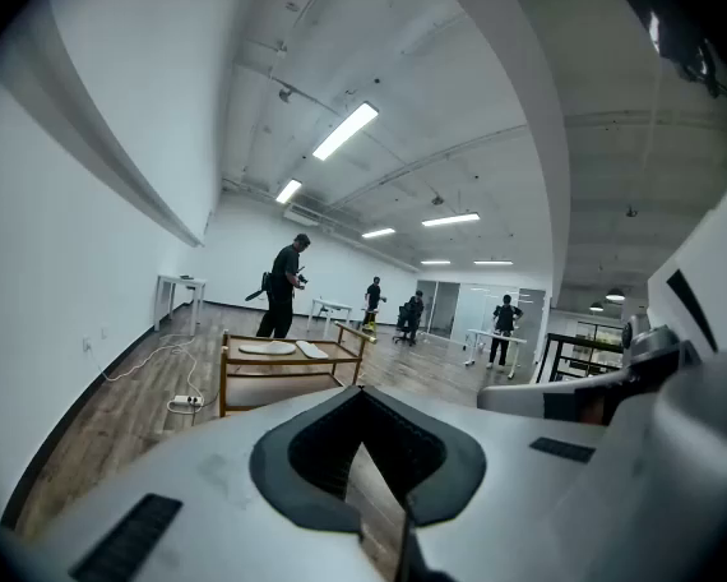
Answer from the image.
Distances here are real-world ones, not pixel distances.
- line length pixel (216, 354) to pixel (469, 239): 6.94m.
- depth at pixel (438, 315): 6.50m.
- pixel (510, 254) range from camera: 5.79m.
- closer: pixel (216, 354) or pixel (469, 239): Pixel (216, 354).
